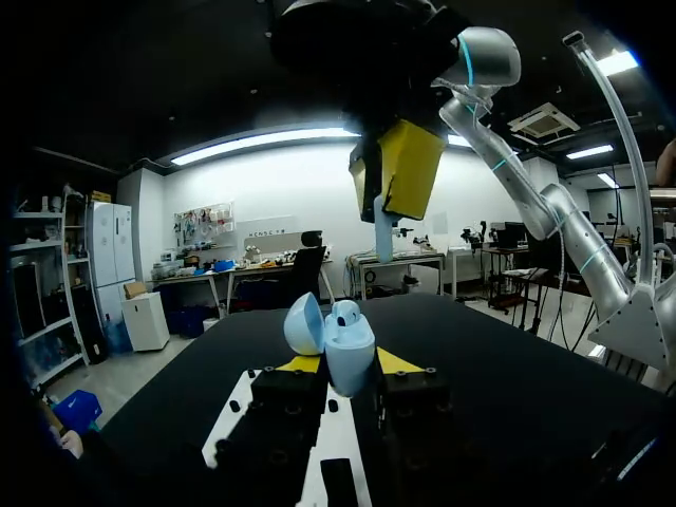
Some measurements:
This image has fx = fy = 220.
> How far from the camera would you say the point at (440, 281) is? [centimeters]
It's roughly 246.0 cm from the lens.
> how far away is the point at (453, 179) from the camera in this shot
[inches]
Roughly 124.7 in.
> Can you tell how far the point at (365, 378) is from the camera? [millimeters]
101 mm or so.
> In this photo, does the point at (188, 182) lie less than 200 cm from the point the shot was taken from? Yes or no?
No.
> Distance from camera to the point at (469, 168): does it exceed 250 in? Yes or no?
No.
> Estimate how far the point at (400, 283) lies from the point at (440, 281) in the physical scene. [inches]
About 32.0 in, straight-line.
